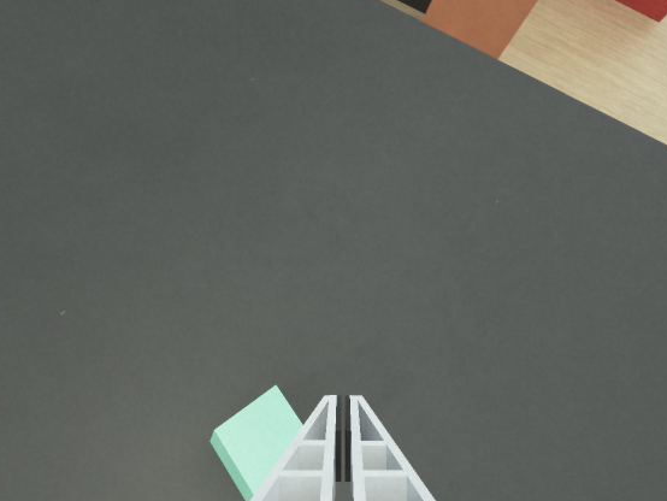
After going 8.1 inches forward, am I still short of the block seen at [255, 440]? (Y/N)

N

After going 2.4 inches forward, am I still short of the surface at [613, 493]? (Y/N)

Y

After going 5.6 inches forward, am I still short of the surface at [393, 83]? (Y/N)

Y

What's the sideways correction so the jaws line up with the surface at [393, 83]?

Approximately 4.2 centimeters right.

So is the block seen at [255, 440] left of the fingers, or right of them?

Left, as far as I can tell.

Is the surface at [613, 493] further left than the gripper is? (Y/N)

N

